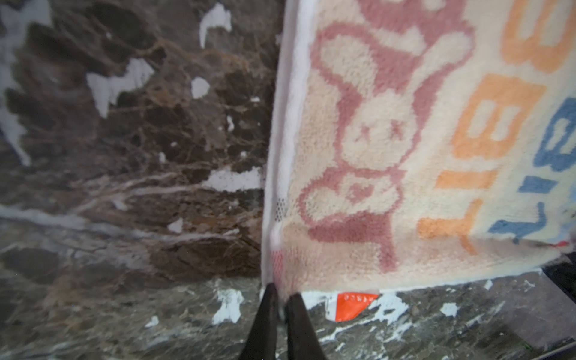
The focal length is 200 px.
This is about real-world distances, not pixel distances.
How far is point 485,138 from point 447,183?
0.075 feet

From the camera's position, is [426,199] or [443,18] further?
[426,199]

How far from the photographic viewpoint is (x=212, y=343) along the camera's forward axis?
0.372 feet

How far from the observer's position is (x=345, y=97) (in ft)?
0.24

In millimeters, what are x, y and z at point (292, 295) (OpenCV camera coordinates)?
(5, 45, 83)

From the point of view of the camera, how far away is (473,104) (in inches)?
3.20

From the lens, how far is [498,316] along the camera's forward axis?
0.651ft

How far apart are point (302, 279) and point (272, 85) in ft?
0.24

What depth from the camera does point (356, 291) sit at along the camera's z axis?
92 millimetres

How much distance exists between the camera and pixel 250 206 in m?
0.09

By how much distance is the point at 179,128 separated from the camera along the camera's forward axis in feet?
0.23

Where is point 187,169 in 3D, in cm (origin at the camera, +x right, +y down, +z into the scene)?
(-3.5, -0.3, 7.7)

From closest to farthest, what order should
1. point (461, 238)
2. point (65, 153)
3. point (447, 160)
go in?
1. point (65, 153)
2. point (447, 160)
3. point (461, 238)

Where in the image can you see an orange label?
(352, 304)

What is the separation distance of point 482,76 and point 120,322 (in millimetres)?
182

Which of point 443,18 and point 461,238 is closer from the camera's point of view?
point 443,18

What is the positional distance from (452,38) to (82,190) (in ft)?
0.46

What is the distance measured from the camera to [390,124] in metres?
0.08
